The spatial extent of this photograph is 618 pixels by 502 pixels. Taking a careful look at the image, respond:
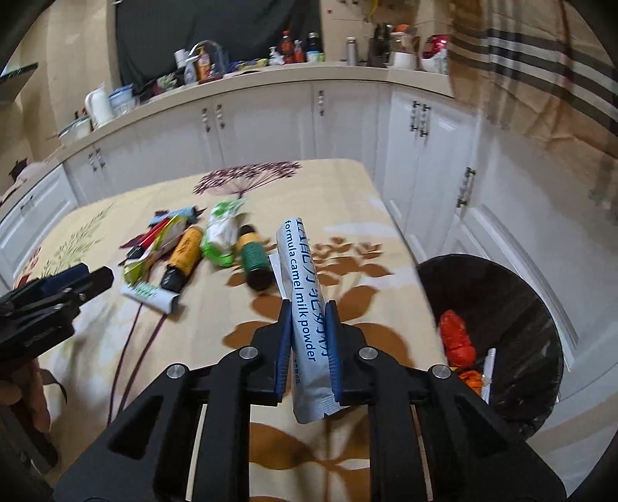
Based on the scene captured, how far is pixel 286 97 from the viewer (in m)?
0.855

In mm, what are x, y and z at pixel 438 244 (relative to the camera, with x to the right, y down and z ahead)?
(427, -16, 712)

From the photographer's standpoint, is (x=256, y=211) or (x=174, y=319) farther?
(x=256, y=211)

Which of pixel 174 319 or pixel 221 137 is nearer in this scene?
pixel 174 319

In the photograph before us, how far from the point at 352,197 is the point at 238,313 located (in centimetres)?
18.5

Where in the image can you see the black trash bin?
(514, 309)

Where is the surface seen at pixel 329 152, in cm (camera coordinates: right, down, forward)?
(9.1, -45.3, 105.2)

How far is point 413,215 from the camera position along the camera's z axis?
2.901 ft

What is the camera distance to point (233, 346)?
15.2 centimetres

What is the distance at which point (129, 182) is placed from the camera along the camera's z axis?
1001 mm

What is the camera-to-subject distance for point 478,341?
28.8 cm

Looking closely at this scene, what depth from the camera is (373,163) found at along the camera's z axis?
1.103m

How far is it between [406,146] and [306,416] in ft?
3.187

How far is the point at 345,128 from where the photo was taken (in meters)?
0.970

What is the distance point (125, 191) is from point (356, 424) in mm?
1482

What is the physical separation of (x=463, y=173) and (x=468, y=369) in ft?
1.614

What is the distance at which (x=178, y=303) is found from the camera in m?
0.177

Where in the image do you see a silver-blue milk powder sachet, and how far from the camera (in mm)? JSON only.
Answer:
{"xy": [305, 305], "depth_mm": 105}

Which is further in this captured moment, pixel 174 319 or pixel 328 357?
pixel 174 319
